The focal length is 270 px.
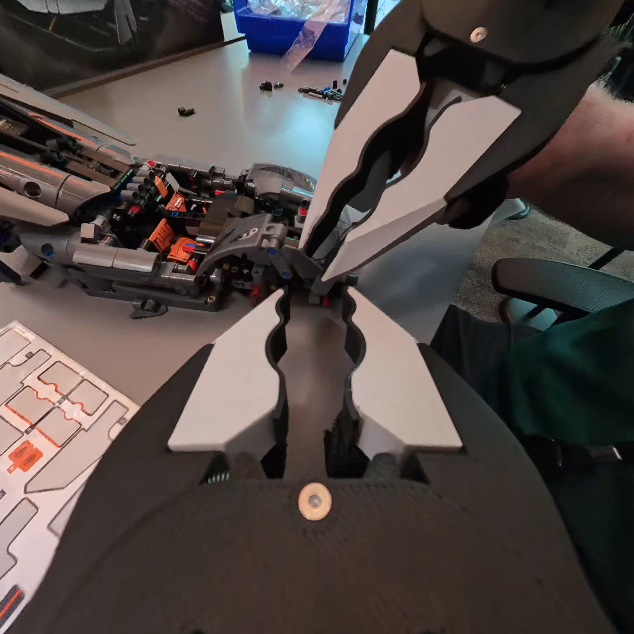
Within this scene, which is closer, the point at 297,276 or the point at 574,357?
the point at 297,276

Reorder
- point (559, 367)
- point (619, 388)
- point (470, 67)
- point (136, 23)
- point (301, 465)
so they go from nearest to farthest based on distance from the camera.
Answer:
1. point (470, 67)
2. point (301, 465)
3. point (619, 388)
4. point (559, 367)
5. point (136, 23)

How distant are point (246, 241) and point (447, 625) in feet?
0.468

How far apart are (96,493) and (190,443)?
0.72 inches

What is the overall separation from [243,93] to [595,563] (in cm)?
63.9

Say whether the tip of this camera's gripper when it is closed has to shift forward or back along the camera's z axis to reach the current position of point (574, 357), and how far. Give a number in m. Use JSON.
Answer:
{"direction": "forward", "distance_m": 0.071}

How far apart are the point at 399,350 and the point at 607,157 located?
0.632 ft

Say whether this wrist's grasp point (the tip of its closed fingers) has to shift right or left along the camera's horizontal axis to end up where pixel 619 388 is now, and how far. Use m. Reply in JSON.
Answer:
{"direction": "right", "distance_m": 0.209}

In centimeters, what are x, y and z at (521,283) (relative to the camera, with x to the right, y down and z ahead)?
(29.9, -4.9, 38.9)

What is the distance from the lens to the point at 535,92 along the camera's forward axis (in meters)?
0.101

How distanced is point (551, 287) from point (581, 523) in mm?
306

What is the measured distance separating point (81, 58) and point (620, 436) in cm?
75.9

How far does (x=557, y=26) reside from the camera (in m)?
0.096

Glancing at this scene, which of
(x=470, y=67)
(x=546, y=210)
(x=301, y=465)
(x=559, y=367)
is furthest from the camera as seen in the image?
(x=559, y=367)

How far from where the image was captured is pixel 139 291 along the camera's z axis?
7.32 inches

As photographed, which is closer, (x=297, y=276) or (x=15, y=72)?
(x=297, y=276)

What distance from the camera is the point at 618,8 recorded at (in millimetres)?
90

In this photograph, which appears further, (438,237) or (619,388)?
(438,237)

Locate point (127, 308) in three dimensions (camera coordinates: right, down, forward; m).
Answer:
(-0.139, -0.006, 0.196)

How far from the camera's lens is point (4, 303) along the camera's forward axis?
0.195m

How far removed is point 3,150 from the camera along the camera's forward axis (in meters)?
0.155

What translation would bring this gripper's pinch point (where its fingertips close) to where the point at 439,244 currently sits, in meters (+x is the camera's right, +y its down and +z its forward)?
(0.112, -0.051, 0.093)

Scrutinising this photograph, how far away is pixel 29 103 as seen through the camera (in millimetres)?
179

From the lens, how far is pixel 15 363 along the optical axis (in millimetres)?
170

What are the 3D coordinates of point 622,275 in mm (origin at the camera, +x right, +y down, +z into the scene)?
(1533, -210, 1334)

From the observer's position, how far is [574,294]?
14.80 inches

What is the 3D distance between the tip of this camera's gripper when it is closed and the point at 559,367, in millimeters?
232
